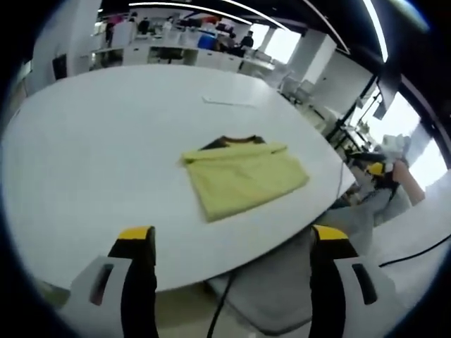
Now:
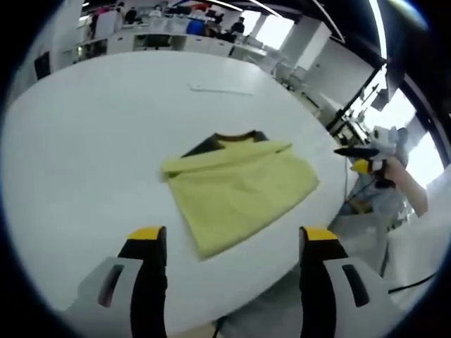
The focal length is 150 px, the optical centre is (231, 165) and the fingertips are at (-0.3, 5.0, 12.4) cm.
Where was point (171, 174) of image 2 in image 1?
[188, 161]
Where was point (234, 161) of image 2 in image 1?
[237, 156]
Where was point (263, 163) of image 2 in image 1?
[261, 159]
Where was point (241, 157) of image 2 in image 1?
[242, 154]
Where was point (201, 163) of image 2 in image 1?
[212, 155]
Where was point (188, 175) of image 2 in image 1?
[201, 163]
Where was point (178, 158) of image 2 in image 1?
[196, 151]
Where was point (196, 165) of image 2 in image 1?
[208, 156]
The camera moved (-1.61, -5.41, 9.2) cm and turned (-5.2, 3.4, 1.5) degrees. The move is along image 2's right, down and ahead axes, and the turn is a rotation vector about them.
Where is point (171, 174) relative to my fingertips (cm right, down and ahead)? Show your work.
Match in image 1: (188, 161)
Lens distortion: small
With the camera's turn undone = (188, 161) rotated by (5.2, -3.4, -1.5) degrees = (178, 148)
Shift in y = 148 − 174 = -26 px
Pixels from centre = 148 − 165 = -17 px
Depth = (focal length × move down − pixels from centre × move ahead) / shift = (150 × (-5.41) − (-17) × 9.2) / (-26) = (-811.5 − (-156.4)) / (-26) = -655.1 / (-26) = 25.2 cm
Right of the camera ≈ -10.8 cm
Down from the camera ≈ 1.6 cm
From the fingertips = (right, down, depth) − fingertips = (-10.8, 1.6, 25.2) − (-0.3, 5.0, 12.4) = (-10.5, -3.4, 12.8) cm
Would closing now pinch that exact spot? no
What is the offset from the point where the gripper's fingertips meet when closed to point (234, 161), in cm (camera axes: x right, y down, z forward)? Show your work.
Match in image 1: (237, 156)
Lens distortion: small
With the camera's turn undone = (237, 156) rotated by (5.2, -3.4, -1.5) degrees = (228, 142)
Shift in y = 142 − 161 = -19 px
Pixels from centre = 142 − 165 = -23 px
Depth = (focal length × move down − pixels from centre × move ahead) / shift = (150 × (-5.41) − (-23) × 9.2) / (-19) = (-811.5 − (-211.6)) / (-19) = -599.9 / (-19) = 31.6 cm
Right of the camera = (x − centre x) × depth / focal length = (234 − 231) × 31.6 / 150 = 0.6 cm
Down from the camera = (y − centre y) × depth / focal length = (161 − 165) × 31.6 / 150 = -0.8 cm
From the fingertips = (right, down, depth) − fingertips = (0.6, -0.8, 31.6) − (-0.3, 5.0, 12.4) = (0.9, -5.8, 19.2) cm
Would closing now pinch that exact spot? no
